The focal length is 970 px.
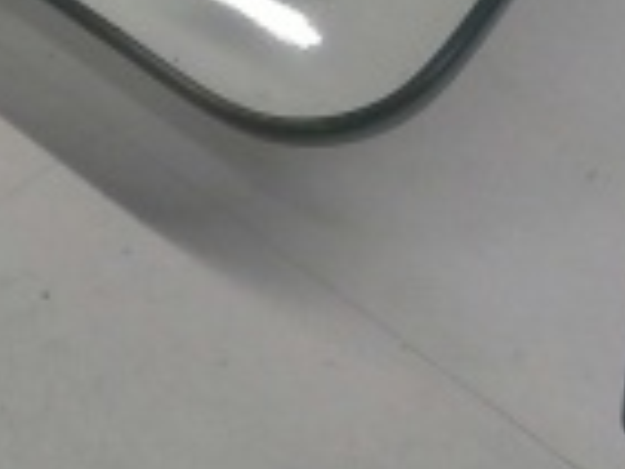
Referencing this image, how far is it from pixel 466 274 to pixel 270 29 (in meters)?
0.065

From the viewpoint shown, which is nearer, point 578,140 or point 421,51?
point 421,51

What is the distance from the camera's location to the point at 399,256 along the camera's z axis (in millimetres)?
195

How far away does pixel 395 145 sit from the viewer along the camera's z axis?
216 millimetres

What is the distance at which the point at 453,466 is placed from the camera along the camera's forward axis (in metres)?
0.168

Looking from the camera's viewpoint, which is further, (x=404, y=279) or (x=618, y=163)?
(x=618, y=163)

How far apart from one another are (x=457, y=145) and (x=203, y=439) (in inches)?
3.80

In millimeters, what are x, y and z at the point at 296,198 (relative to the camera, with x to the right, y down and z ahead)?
(-4, -7, 198)

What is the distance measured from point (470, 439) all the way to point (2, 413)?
8.0 centimetres

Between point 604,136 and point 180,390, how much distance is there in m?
0.126

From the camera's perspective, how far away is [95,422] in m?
0.157

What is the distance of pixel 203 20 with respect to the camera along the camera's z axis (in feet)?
0.550

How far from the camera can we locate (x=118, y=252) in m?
0.178

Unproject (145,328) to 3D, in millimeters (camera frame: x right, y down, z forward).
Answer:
(-30, 17, 169)

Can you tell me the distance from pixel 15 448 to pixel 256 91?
0.071 meters

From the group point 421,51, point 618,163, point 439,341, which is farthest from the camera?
point 618,163

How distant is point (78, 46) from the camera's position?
210 mm

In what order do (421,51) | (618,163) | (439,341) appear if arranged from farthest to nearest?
(618,163), (439,341), (421,51)

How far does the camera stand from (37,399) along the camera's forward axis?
0.157 m

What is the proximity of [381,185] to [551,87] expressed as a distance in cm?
6.2

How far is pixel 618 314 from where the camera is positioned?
0.658 ft

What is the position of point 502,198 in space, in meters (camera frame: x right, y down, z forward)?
(0.040, -0.008, 0.214)
